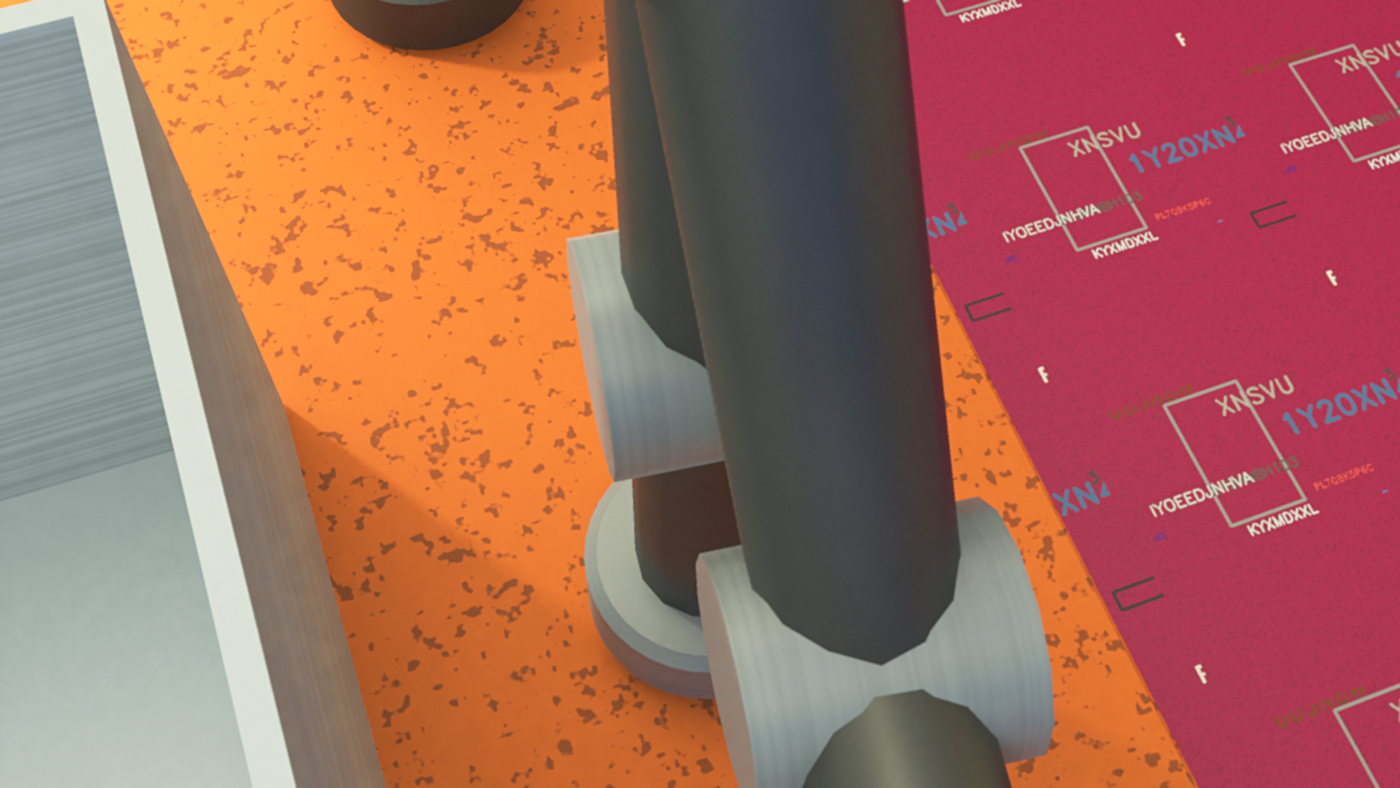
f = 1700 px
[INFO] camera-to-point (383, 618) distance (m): 0.567
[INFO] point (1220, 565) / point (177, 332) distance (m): 1.027
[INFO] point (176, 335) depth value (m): 0.364
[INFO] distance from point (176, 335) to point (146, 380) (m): 0.195
